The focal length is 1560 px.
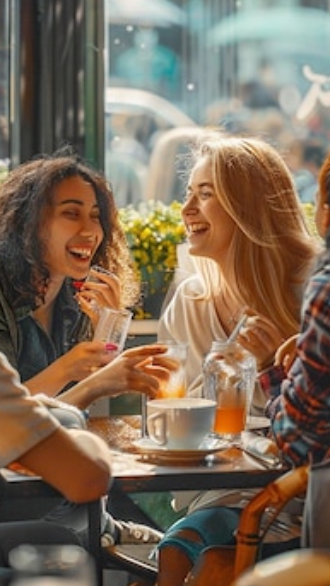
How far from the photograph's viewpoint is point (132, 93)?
212 inches

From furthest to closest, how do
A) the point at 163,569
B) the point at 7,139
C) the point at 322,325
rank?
the point at 7,139
the point at 163,569
the point at 322,325

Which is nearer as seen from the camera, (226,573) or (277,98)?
(226,573)

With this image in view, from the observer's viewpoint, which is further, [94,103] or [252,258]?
[94,103]

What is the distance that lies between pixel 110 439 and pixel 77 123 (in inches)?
80.0

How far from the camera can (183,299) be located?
4038mm

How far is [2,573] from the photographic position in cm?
261

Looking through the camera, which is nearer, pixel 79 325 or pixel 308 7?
pixel 79 325

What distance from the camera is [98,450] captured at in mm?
2541

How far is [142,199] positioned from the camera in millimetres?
5344

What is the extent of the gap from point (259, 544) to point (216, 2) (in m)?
2.90

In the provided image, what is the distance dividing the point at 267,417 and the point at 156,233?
1.62 metres

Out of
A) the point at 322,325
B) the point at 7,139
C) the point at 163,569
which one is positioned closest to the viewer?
the point at 322,325

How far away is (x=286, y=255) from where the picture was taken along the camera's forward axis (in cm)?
393

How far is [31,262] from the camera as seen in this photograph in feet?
12.7

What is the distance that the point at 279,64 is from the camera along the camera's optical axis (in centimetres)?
558

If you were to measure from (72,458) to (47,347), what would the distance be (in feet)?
4.80

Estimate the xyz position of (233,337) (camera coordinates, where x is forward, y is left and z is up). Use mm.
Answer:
(3500, -153, -100)

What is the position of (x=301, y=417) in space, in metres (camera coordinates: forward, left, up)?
(2.85, -0.25, -0.23)

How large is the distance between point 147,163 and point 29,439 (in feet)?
10.1

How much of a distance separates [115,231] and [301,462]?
1.36 meters

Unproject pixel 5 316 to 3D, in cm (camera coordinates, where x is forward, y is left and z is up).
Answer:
(377, 39, -6)

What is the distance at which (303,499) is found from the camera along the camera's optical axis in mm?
3300
